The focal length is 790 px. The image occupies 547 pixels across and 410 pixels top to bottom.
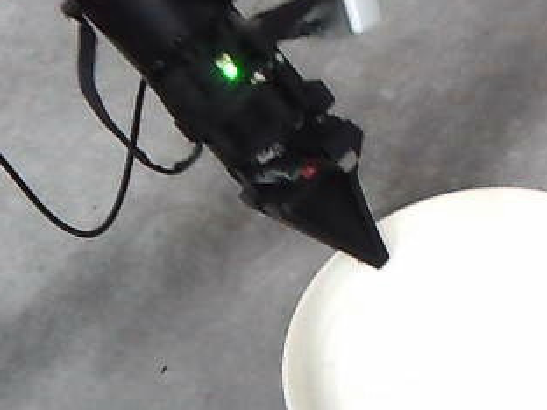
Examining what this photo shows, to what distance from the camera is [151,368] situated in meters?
0.524

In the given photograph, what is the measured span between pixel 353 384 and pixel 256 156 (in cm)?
13.2

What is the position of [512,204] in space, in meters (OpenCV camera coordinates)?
(0.133, -0.001, 0.429)

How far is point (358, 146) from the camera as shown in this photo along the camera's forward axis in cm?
40.8

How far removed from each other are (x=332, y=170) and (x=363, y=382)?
11.5cm

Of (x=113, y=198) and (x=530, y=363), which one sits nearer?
(x=530, y=363)

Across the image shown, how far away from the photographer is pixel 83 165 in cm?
68.7

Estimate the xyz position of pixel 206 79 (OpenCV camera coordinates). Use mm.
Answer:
(-30, -57, 377)

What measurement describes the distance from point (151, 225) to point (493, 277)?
284 mm

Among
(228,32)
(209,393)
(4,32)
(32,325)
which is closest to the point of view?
(228,32)

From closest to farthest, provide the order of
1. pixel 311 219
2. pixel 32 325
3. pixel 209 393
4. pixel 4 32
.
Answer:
1. pixel 311 219
2. pixel 209 393
3. pixel 32 325
4. pixel 4 32

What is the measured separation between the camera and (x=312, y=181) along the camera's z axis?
0.409 metres

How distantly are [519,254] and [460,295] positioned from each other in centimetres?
4.0

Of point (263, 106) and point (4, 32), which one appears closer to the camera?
point (263, 106)

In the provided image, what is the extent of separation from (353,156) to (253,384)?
0.548 feet

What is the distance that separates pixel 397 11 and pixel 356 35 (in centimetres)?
4.0

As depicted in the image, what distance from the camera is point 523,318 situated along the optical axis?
1.336 feet

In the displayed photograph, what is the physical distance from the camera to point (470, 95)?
0.578 m

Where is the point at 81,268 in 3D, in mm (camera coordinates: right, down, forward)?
(-141, 48, 608)

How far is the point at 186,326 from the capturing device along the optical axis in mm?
536

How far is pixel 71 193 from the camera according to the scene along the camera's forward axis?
0.669m

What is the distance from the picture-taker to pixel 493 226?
43.2cm
